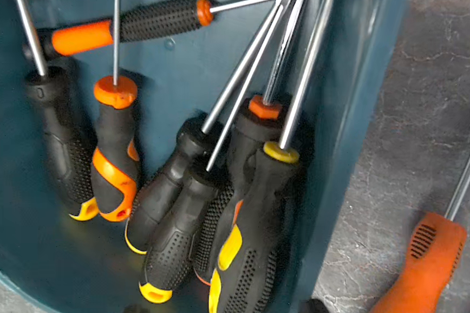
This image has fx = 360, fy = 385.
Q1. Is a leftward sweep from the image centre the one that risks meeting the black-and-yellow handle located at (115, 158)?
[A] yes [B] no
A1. A

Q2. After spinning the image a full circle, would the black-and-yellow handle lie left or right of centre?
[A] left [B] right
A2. A

